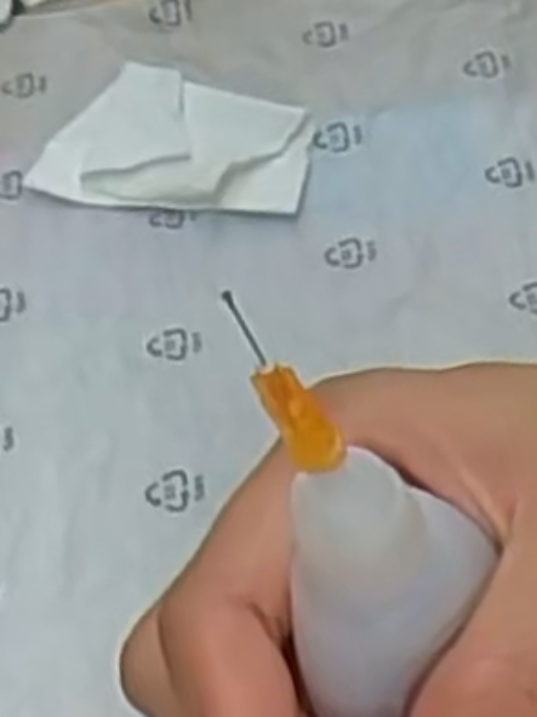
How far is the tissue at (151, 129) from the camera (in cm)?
35.1
